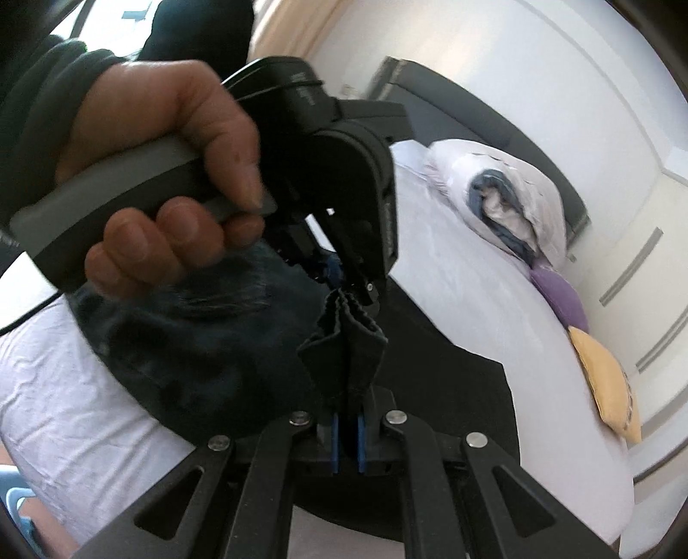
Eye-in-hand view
Question: Is pixel (429, 234) nearer to the camera than pixel (399, 72), or the other way round?
Answer: Pixel (429, 234)

Question: I want to know how far pixel (519, 146) is from the camera. Give it in metres.
Answer: About 1.49 meters

Question: Answer this for the image: pixel (449, 141) closer to the camera than pixel (529, 135)? Yes or no?
Answer: Yes

Question: From where the camera stands, is pixel (349, 486) or pixel (374, 72) closer?
Answer: Pixel (349, 486)

Question: Based on this photo, what's the distance between pixel (399, 72) and pixel (449, 141) in metres?
Answer: About 0.96 meters

